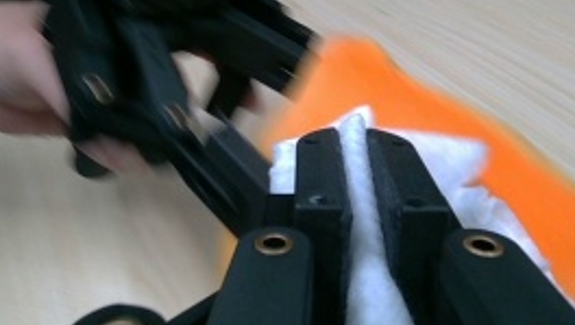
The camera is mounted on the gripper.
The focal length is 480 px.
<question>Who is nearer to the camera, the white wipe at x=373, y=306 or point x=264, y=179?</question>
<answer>For the white wipe at x=373, y=306 versus point x=264, y=179, closer to the camera is the white wipe at x=373, y=306.</answer>
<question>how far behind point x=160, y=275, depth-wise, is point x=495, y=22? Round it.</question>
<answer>Depth-wise, point x=495, y=22 exceeds point x=160, y=275 by 15 cm.</answer>
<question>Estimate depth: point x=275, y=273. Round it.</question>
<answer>Point x=275, y=273 has a depth from the camera of 6 cm.</answer>
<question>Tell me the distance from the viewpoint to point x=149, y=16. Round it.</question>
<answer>Point x=149, y=16 sits 16 cm from the camera.</answer>
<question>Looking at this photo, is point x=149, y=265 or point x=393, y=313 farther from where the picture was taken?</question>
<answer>Of point x=149, y=265 and point x=393, y=313, the more distant from the viewpoint is point x=149, y=265.</answer>
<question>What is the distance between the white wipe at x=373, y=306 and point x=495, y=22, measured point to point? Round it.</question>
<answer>In the real scene, the white wipe at x=373, y=306 and point x=495, y=22 are separated by 38 cm, point to point.</answer>
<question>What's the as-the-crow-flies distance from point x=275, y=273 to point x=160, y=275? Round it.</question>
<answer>In the real scene, point x=275, y=273 and point x=160, y=275 are separated by 20 cm, point to point.</answer>
